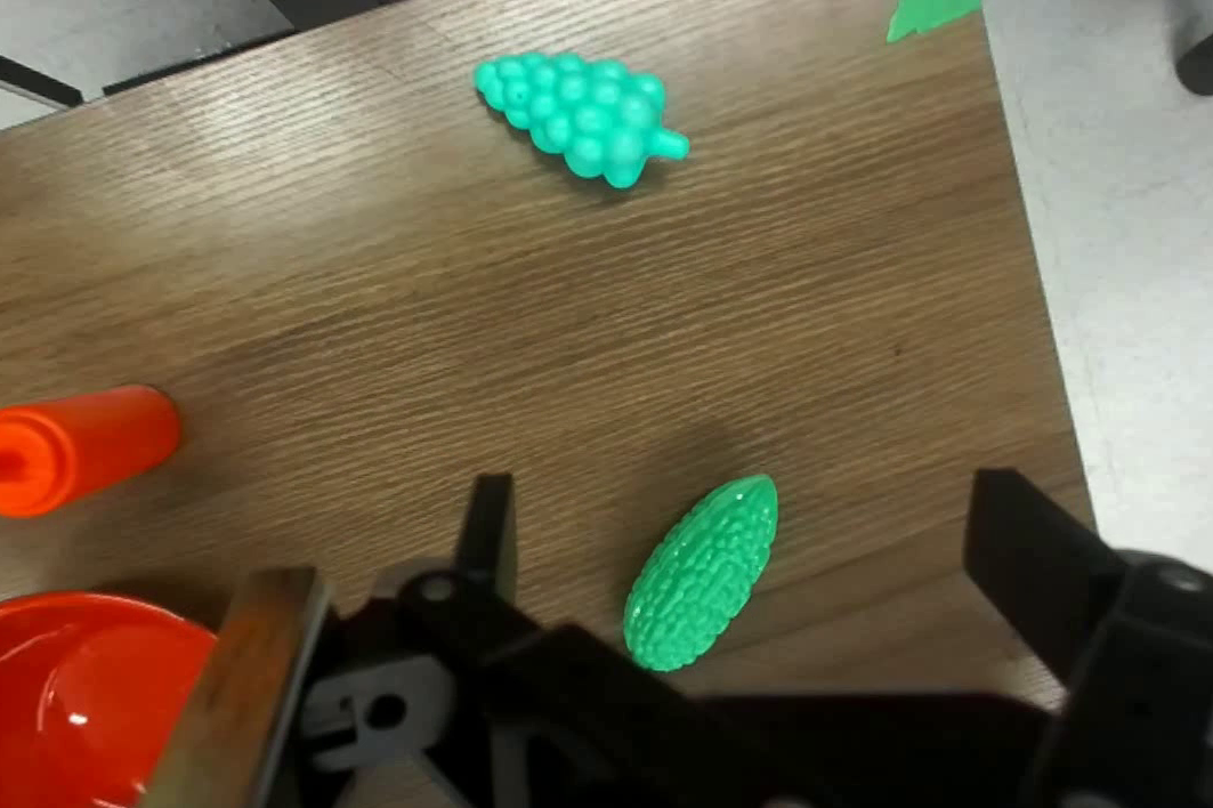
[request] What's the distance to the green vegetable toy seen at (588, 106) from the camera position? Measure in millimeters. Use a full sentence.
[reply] From where the picture was taken, the green vegetable toy seen at (588, 106) is about 320 mm away.
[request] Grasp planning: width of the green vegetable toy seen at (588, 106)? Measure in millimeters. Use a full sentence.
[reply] The width of the green vegetable toy seen at (588, 106) is 40 mm.
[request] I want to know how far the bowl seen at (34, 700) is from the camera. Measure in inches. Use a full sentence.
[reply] In this image, the depth of the bowl seen at (34, 700) is roughly 13.8 in.
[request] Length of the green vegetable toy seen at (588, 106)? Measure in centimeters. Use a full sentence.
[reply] Based on the photo, the length of the green vegetable toy seen at (588, 106) is estimated at 8.7 cm.
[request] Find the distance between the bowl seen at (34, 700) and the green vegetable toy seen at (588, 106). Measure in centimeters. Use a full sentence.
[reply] Going straight from the bowl seen at (34, 700) to the green vegetable toy seen at (588, 106) covers 33.4 cm.
